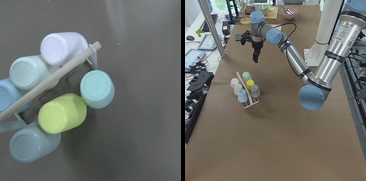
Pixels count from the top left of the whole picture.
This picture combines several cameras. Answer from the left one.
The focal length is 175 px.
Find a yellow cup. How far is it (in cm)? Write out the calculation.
Pixel: (62, 112)
Edge pixels: (56, 98), (68, 129)
Span in the image = sqrt((68 - 56)^2 + (129 - 98)^2) = 33 px
Real span ≈ 6.2 cm
Distance = focal length * real span / span in the image = 175 * 6.2 / 33 = 32.9 cm
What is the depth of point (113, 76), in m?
0.48
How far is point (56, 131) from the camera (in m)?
0.30
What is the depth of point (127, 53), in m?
0.49
